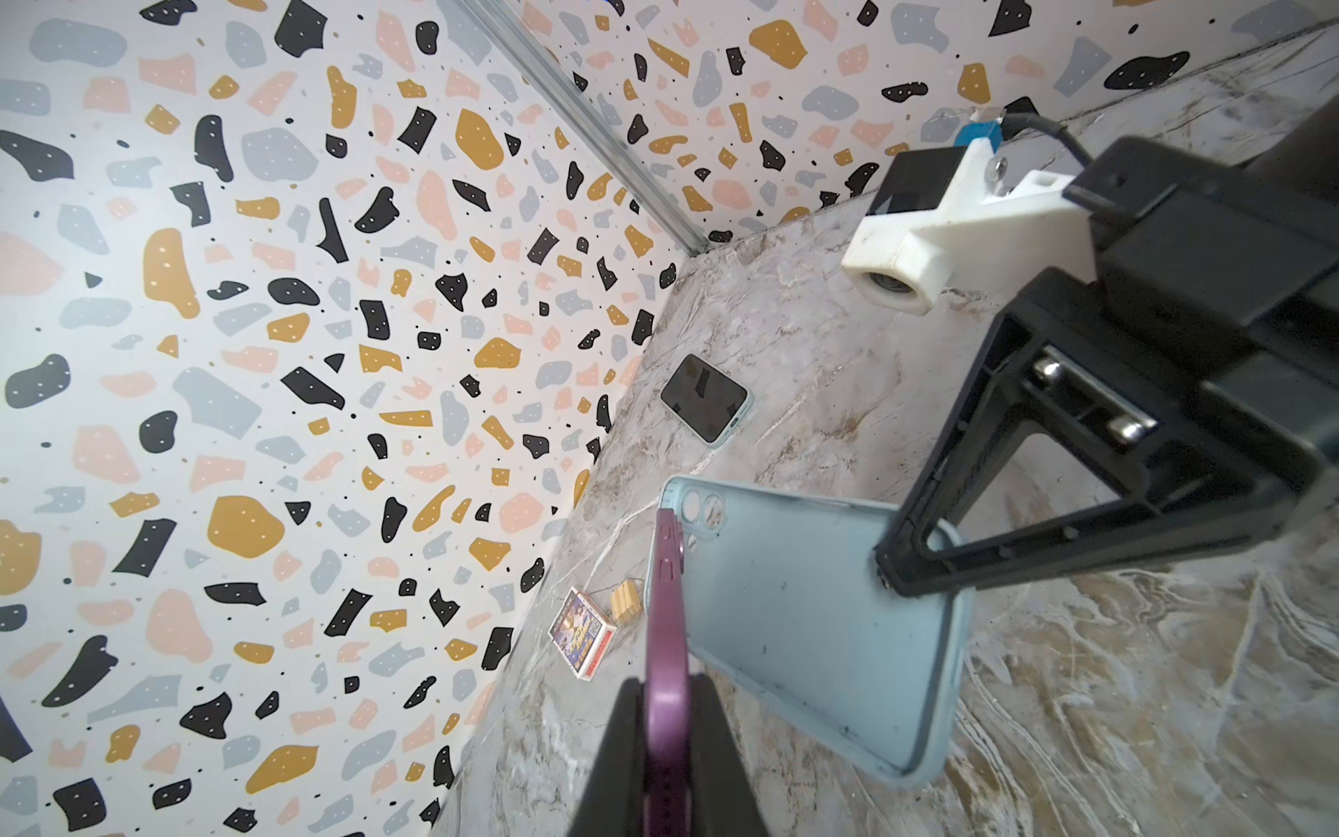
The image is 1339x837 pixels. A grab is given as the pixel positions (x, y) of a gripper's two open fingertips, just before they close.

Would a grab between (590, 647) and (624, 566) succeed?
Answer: No

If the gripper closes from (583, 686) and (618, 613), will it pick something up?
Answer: Yes

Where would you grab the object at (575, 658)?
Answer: [[573, 681], [612, 600]]

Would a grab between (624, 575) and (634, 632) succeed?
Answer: Yes

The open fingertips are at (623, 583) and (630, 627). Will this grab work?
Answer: Yes

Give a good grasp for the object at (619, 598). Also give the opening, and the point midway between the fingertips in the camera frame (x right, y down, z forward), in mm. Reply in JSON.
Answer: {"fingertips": [[608, 599], [652, 605]], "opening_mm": 74, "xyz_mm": [-34, 163, 507]}

